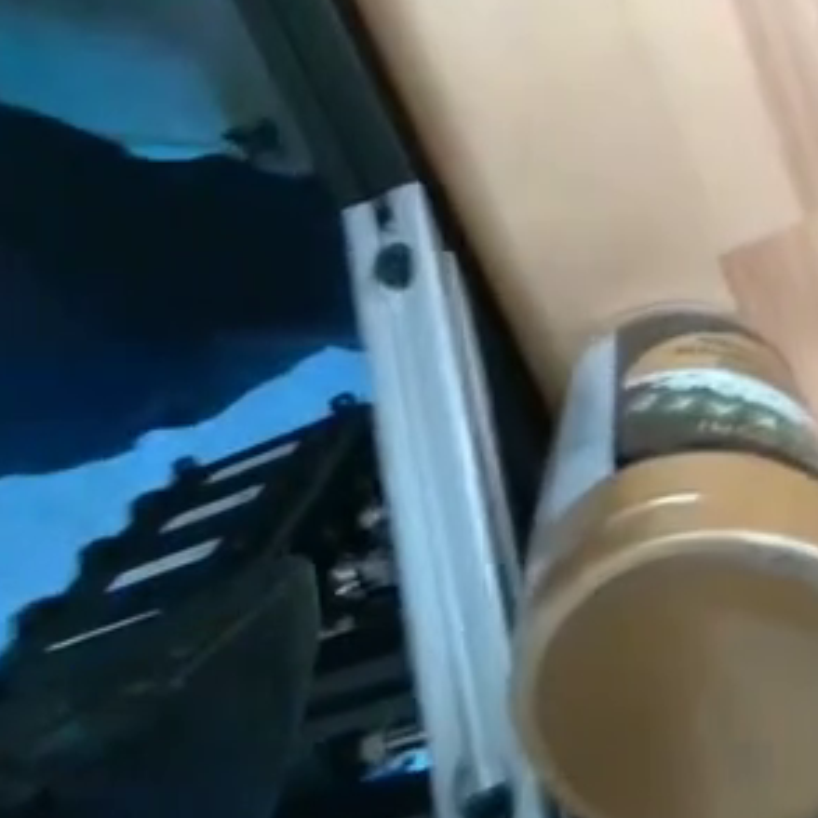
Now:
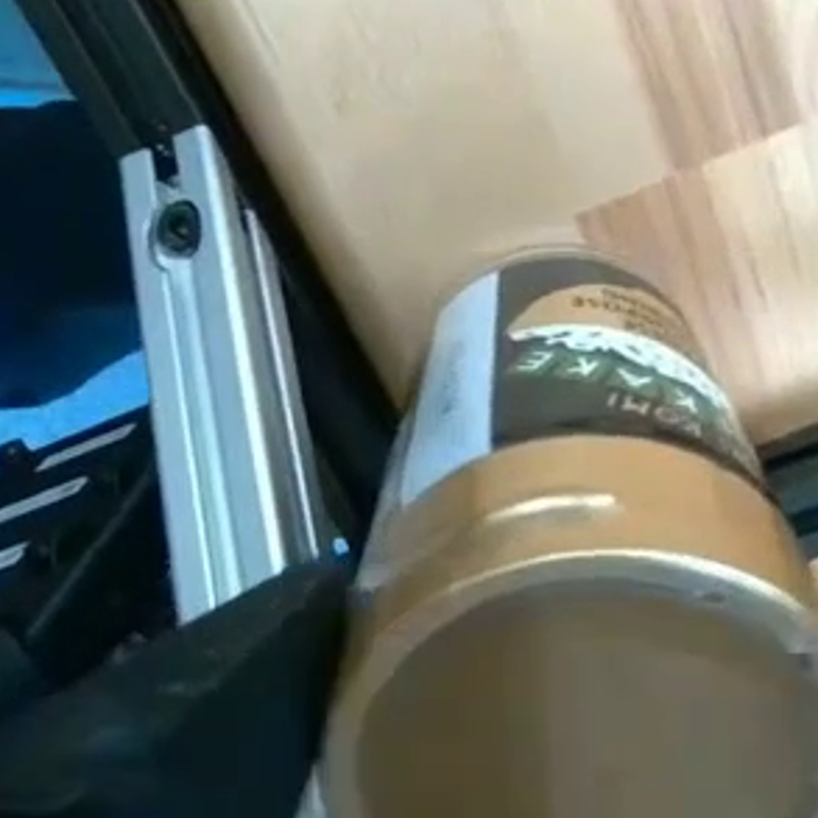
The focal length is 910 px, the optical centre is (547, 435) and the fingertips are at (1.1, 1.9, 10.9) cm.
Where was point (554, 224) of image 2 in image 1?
[701, 264]
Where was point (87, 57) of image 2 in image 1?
[328, 124]
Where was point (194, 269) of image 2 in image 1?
[407, 299]
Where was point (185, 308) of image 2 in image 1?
[401, 330]
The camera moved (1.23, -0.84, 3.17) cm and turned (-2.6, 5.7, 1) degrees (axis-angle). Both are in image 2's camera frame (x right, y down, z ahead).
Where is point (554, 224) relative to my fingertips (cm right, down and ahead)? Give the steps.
In image 1: (701, 264)
Lens distortion: small
Corrected for the turn = (701, 264) rotated by (2.6, -5.7, -1) degrees = (607, 221)
Parallax in x = 607 - 554 = 53 px
Pixels from centre = 607 - 547 = 60 px
Depth = (focal length * move right - pixels from centre * move ahead) / parallax = (910 * 1.23 - 60 * 3.17) / 53 = (1119.3 - 190.2) / 53 = 929.1 / 53 = 17.5 cm
Right of the camera = (x - centre x) * depth / focal length = (554 - 547) * 17.5 / 910 = 0.1 cm
Down from the camera = (y - centre y) * depth / focal length = (224 - 435) * 17.5 / 910 = -4.1 cm
Offset = (right, down, depth) - fingertips = (0.1, -4.1, 17.5) - (1.1, 1.9, 10.9) = (-1.0, -6.0, 6.6) cm
Between the fingers? no
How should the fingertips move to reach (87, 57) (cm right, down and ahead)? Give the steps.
In image 1: (328, 124)
Lens distortion: small
Corrected for the turn = (328, 124) rotated by (2.6, -5.7, -1) degrees = (219, 72)
Parallax in x = 219 - 87 = 132 px
Pixels from centre = 219 - 547 = -328 px
Depth = (focal length * move right - pixels from centre * move ahead) / parallax = (910 * 1.23 - (-328) * 3.17) / 132 = (1119.3 - (-1039.76)) / 132 = 2159.06 / 132 = 16.4 cm
Right of the camera = (x - centre x) * depth / focal length = (87 - 547) * 16.4 / 910 = -8.3 cm
Down from the camera = (y - centre y) * depth / focal length = (57 - 435) * 16.4 / 910 = -6.8 cm
Offset = (right, down, depth) - fingertips = (-8.3, -6.8, 16.4) - (1.1, 1.9, 10.9) = (-9.4, -8.7, 5.5) cm
Between the fingers? no
